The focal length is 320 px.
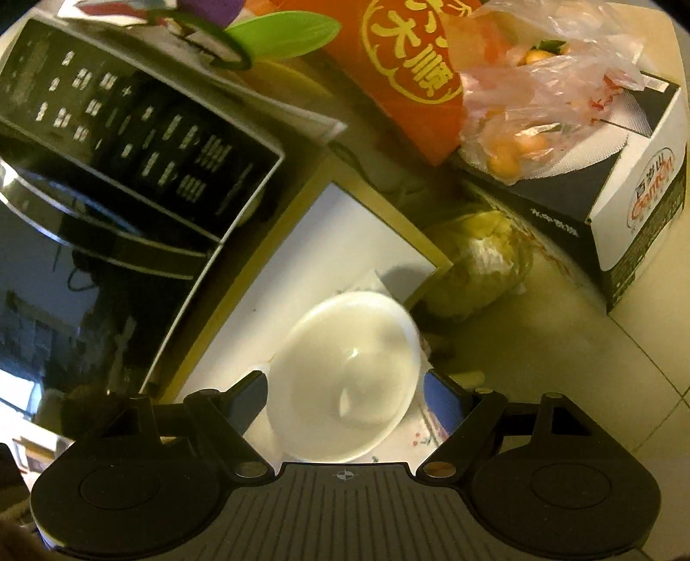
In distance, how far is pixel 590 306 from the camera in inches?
14.42

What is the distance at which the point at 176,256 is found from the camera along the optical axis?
19.7cm

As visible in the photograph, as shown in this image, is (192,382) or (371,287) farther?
(192,382)

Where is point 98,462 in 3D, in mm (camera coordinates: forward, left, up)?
(46, 52, -35)

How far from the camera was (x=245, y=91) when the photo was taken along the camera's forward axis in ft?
0.599

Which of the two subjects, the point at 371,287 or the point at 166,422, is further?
the point at 371,287

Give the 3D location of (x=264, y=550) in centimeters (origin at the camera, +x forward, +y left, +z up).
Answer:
(3.6, 1.2, -3.8)

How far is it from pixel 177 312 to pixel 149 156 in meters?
0.123

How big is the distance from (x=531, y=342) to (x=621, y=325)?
14.6 centimetres

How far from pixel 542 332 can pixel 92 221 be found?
0.528 metres

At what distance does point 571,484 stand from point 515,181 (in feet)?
1.033

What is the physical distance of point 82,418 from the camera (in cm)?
26.1

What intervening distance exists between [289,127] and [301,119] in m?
0.025

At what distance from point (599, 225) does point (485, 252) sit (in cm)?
21.2

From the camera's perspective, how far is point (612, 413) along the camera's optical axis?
29.2 centimetres

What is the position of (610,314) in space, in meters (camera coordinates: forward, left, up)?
(0.338, -0.370, -0.023)

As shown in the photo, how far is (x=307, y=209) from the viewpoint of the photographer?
0.859ft

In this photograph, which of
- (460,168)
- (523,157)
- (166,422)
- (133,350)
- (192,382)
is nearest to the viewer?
(166,422)

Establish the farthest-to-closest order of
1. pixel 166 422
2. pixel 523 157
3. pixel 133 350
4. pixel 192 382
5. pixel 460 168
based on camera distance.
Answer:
1. pixel 460 168
2. pixel 192 382
3. pixel 523 157
4. pixel 133 350
5. pixel 166 422

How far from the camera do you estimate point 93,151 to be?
0.137m

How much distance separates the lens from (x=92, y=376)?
0.235 meters

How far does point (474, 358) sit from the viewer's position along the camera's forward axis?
481 mm

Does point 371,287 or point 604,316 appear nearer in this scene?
point 371,287
